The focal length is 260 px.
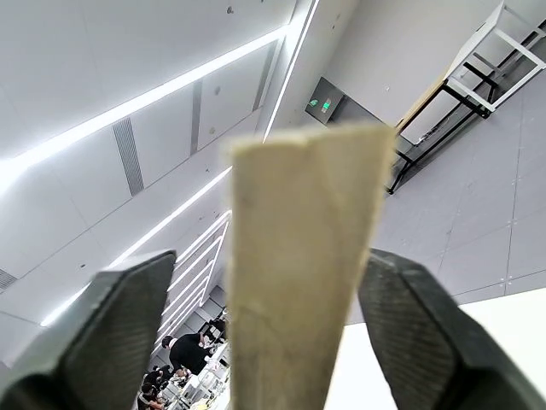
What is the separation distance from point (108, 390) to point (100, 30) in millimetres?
2044

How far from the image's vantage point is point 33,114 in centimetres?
145.5

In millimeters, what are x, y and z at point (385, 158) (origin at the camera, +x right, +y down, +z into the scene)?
(30, -17, 67)

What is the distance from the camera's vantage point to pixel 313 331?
2.95 inches

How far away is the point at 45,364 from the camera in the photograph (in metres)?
0.051

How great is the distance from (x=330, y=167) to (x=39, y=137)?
6.858 feet

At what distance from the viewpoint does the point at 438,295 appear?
2.53 inches

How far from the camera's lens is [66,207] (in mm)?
2040

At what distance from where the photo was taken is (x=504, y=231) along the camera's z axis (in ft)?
4.161

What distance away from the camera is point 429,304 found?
62 millimetres

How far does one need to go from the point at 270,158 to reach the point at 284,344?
5.4cm

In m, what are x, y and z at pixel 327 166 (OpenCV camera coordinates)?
(0.015, -0.016, 0.068)

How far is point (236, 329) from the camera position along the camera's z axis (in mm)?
77

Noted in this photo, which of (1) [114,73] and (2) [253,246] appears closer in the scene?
(2) [253,246]

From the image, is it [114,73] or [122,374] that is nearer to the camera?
[122,374]

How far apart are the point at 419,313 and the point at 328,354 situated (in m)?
0.028

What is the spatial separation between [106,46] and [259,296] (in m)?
2.090

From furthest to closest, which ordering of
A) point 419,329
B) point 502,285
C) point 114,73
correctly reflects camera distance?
point 114,73, point 502,285, point 419,329

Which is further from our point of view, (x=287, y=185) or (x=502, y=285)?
(x=502, y=285)

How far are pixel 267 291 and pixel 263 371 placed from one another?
26 millimetres

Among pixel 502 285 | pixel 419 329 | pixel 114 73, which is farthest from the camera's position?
pixel 114 73

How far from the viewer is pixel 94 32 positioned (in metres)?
1.457

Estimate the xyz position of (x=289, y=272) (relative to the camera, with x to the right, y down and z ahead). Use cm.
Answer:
(0.6, 1.3, 7.3)
